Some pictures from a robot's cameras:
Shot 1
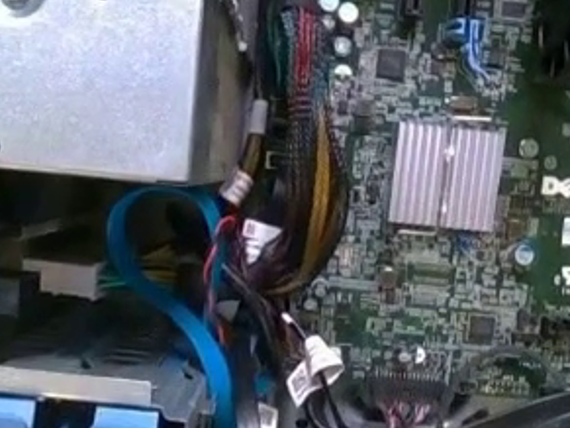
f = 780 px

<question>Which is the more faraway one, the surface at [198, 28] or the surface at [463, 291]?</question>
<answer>surface at [463, 291]</answer>
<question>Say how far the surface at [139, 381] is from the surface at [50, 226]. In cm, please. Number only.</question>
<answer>6.4</answer>
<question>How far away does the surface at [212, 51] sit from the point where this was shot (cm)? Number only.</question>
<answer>19.2</answer>
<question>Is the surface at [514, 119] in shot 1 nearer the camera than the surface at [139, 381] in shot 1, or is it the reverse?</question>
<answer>surface at [139, 381] in shot 1</answer>
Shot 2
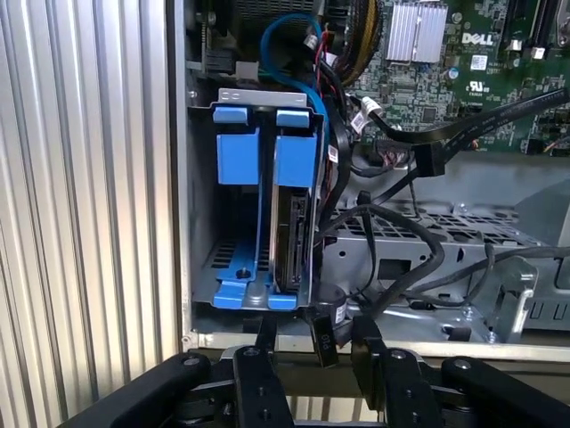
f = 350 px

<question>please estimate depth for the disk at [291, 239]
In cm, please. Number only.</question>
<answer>20.2</answer>
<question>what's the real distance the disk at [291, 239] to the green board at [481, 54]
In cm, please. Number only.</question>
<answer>23.9</answer>
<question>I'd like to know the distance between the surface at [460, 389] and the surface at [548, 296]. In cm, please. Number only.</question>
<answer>22.6</answer>
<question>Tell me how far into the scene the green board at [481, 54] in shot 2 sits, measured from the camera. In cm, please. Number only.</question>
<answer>29.4</answer>
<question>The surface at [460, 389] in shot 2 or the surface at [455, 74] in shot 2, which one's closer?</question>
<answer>surface at [460, 389] in shot 2</answer>
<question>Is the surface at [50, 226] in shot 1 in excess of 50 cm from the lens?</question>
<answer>nope</answer>
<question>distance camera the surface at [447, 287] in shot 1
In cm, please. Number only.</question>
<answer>32.7</answer>
